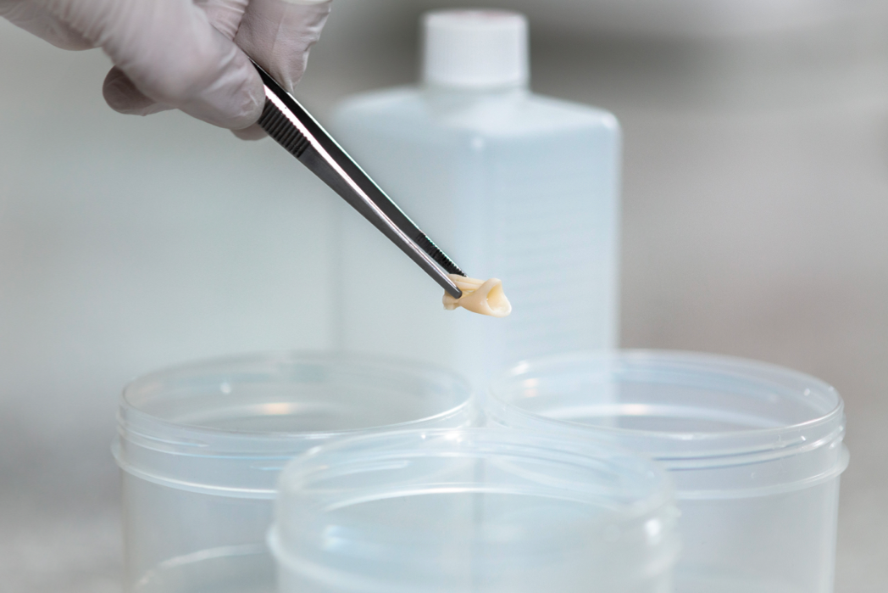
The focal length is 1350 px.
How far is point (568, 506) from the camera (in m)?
0.307
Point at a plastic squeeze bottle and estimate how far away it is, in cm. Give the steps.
Location: (481, 205)
Endpoints: (470, 11), (481, 384)
Apparent size = sqrt((481 - 470)^2 + (384 - 11)^2) = 373 px
Actual size: about 12.4 cm
Depth = focal length * actual size / apparent size = 1350 * 12.4 / 373 = 44.9 cm
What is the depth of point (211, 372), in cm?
37.3
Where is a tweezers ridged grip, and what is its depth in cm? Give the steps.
Location: (282, 130)
Endpoints: (263, 109), (302, 152)
Apparent size = sqrt((302 - 263)^2 + (152 - 109)^2) = 58 px
Actual size: about 1.5 cm
Depth = focal length * actual size / apparent size = 1350 * 1.5 / 58 = 34.9 cm
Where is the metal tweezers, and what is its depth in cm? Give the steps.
Location: (349, 180)
Endpoints: (253, 64), (461, 292)
Apparent size = sqrt((461 - 253)^2 + (292 - 64)^2) = 309 px
Actual size: about 7.6 cm
Depth = focal length * actual size / apparent size = 1350 * 7.6 / 309 = 33.2 cm
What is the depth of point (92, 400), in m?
0.591
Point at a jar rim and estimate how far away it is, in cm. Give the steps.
Location: (293, 358)
Endpoints: (120, 401), (466, 383)
Apparent size = sqrt((466 - 120)^2 + (401 - 383)^2) = 346 px
Actual size: about 9.3 cm
Depth = focal length * actual size / apparent size = 1350 * 9.3 / 346 = 36.3 cm
